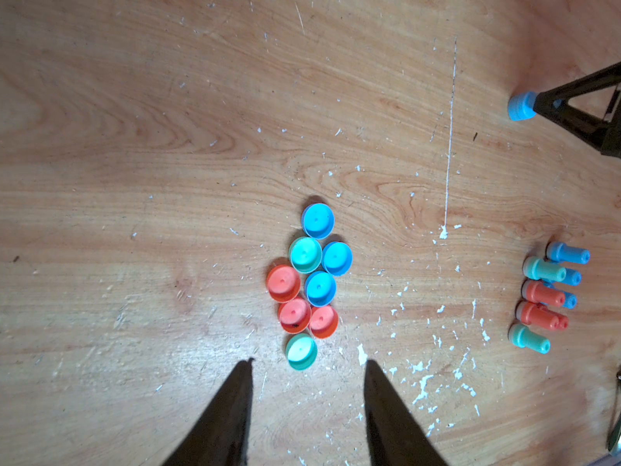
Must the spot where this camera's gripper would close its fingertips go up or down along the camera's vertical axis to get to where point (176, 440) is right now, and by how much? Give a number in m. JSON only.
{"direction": "down", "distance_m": 0.091}

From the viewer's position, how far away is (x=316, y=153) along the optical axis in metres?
0.20

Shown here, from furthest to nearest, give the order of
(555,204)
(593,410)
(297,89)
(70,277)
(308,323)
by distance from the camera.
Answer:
1. (593,410)
2. (555,204)
3. (308,323)
4. (297,89)
5. (70,277)

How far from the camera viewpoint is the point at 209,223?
17.9cm

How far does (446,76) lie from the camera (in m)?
0.25

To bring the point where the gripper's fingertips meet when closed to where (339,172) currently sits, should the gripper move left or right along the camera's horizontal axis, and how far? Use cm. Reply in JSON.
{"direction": "right", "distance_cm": 2.6}

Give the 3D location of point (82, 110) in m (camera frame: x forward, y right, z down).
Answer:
(0.144, -0.131, -0.066)

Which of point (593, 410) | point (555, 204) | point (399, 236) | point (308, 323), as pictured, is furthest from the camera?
point (593, 410)

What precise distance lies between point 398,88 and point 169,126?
0.19 metres

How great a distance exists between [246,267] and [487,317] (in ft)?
0.96

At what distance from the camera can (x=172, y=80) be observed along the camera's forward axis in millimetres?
160

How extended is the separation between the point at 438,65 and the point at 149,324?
1.023 feet

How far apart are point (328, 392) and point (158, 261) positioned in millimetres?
177

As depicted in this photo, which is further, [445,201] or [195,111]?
[445,201]

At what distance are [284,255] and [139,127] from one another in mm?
124

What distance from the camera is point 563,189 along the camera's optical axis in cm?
35.2

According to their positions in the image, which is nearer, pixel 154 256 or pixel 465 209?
pixel 154 256

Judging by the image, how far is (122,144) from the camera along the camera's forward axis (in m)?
0.15

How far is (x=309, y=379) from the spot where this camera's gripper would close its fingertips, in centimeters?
14.8

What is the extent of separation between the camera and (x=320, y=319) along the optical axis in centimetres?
22.2

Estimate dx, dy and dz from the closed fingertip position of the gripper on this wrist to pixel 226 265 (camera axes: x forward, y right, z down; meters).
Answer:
(0.091, -0.058, -0.026)

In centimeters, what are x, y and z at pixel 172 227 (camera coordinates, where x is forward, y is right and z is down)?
(17.0, -9.1, -0.3)

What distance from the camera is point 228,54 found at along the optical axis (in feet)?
0.56

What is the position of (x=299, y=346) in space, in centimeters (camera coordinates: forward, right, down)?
(21.4, -0.9, 8.6)

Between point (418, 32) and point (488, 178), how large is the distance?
0.16 metres

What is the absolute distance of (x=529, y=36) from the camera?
290 millimetres
